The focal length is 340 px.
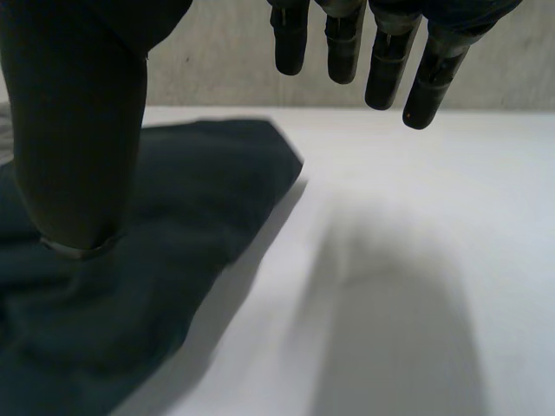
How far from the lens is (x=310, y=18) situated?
0.620m

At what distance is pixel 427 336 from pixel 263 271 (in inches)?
4.04

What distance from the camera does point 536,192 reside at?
300 millimetres

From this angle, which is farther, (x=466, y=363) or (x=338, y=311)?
(x=338, y=311)

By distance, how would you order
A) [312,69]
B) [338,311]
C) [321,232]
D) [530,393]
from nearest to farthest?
[530,393], [338,311], [321,232], [312,69]

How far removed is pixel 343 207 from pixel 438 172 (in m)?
0.129

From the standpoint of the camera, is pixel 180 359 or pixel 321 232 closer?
pixel 180 359

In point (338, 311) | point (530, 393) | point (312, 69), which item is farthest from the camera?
point (312, 69)

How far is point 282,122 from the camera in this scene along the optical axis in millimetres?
584

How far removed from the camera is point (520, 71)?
548 mm

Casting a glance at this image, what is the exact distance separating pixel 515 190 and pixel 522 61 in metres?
0.366

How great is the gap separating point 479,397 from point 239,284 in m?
0.133

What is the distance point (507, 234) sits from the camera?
24.5 centimetres

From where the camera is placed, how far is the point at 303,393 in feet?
0.482

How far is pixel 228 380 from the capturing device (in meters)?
0.155

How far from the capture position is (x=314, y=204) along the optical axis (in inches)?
12.01

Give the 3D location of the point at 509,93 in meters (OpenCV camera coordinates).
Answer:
(0.394, -0.188, 0.567)

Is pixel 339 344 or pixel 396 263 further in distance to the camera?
pixel 396 263

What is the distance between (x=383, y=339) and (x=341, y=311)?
1.06 inches

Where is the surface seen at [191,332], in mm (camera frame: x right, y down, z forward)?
(-45, 68, 182)

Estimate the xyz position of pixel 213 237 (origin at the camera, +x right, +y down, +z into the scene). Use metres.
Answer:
(-0.037, 0.020, 0.212)

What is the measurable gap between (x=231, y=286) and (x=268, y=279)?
0.023 meters

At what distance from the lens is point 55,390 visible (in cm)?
14.4
